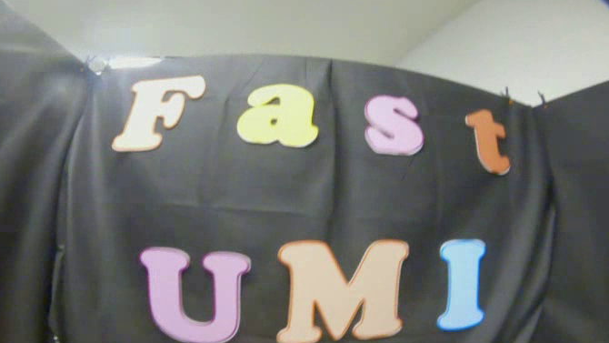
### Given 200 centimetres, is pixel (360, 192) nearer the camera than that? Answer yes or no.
Yes

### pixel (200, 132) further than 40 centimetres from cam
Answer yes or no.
Yes

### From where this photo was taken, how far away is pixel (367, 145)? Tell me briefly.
Its depth is about 94.7 centimetres.

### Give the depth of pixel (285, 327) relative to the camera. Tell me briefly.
68.1 centimetres from the camera.

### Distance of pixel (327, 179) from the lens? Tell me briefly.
Estimated at 87.2 centimetres.

